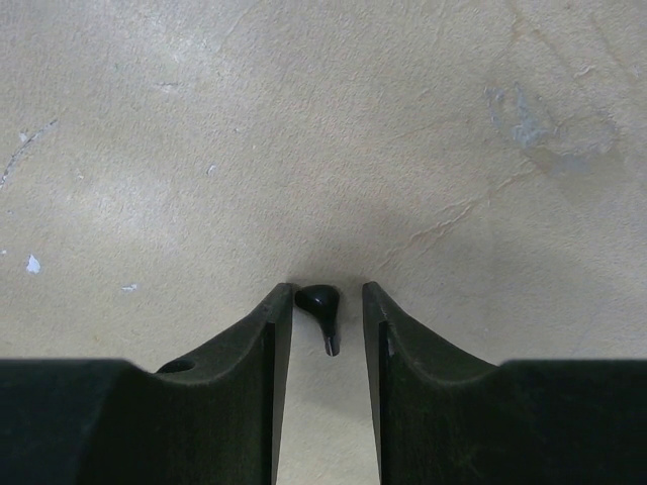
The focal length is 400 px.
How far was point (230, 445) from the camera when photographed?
6.3cm

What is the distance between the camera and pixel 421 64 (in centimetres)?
12.3

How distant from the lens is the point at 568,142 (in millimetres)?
131

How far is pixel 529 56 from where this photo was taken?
0.399 feet

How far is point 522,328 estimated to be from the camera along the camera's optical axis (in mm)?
158

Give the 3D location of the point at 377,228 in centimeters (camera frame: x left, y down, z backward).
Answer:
(-1.7, -0.7, -14.3)

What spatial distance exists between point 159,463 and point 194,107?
114 millimetres

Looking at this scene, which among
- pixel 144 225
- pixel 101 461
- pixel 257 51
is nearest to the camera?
pixel 101 461

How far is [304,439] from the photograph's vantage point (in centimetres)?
18.1

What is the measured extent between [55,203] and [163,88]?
59mm

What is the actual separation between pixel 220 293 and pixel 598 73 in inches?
5.87

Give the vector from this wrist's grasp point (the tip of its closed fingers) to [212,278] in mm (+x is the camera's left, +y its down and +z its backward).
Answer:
(44, -4, -2)

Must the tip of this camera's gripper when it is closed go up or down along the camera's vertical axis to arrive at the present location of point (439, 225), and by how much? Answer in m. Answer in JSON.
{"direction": "up", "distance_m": 0.024}

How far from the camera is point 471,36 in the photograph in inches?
4.72

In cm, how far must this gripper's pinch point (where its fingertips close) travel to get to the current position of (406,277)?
3.0

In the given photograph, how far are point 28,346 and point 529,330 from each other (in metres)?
0.206

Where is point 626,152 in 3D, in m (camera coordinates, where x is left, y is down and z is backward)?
(-0.099, -0.032, -0.132)

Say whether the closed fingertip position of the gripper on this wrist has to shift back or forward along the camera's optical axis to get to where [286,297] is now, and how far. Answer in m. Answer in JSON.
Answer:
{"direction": "back", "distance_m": 0.021}

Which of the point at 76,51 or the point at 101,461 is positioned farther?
the point at 76,51

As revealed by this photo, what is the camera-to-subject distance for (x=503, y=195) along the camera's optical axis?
13.8 cm

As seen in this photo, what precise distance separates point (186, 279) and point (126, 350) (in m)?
0.045

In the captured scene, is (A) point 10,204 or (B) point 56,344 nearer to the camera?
(A) point 10,204

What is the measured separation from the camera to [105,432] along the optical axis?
32mm

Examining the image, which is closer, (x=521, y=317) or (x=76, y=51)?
(x=76, y=51)

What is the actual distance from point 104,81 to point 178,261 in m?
0.065

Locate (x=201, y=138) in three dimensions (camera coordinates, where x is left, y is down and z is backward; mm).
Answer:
(43, -36, -132)

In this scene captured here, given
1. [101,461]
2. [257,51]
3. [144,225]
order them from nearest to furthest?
1. [101,461]
2. [257,51]
3. [144,225]
